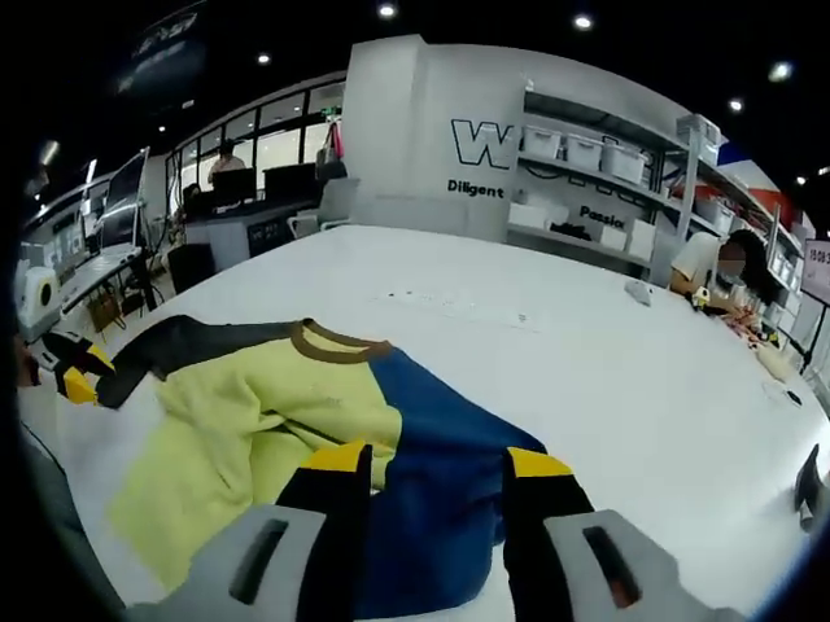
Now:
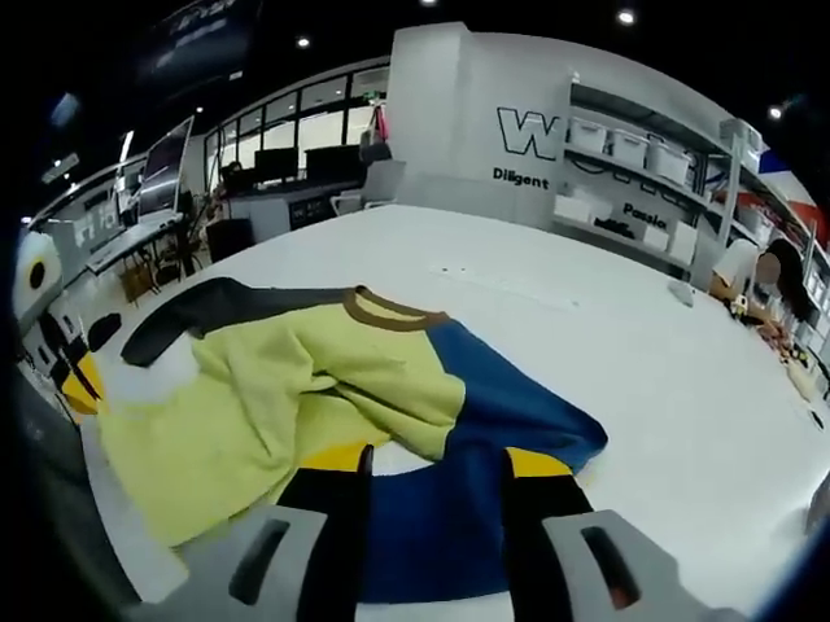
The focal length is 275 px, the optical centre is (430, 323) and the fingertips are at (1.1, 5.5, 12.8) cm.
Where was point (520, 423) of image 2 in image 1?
[458, 449]
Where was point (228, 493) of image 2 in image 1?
[200, 526]
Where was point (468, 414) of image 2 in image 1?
[407, 444]
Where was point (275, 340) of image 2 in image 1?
[228, 380]
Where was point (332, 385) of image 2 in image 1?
[281, 422]
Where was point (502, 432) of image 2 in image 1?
[440, 460]
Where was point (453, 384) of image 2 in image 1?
[392, 415]
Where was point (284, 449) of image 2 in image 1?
[243, 484]
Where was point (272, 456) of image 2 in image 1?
[234, 492]
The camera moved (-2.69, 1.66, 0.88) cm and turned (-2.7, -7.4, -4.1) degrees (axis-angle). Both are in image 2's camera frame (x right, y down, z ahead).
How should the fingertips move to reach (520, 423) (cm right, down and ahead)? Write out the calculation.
Match in image 1: (458, 449)
Lens distortion: too large to triangulate
Estimated depth: about 19.2 cm
Right of the camera: about 6.9 cm
Down from the camera: about 7.6 cm
Offset = (right, down, depth) - fingertips = (6.9, 7.6, 19.2) - (1.1, 5.5, 12.8) = (5.8, 2.1, 6.4) cm
Between the fingers? no
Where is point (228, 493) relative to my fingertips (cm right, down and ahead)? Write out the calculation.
Match in image 1: (200, 526)
Lens distortion: too large to triangulate
Estimated depth: about 11.9 cm
Right of the camera: about -13.5 cm
Down from the camera: about 11.4 cm
Offset = (right, down, depth) - fingertips = (-13.5, 11.4, 11.9) - (1.1, 5.5, 12.8) = (-14.6, 5.9, -0.9) cm
Between the fingers? no
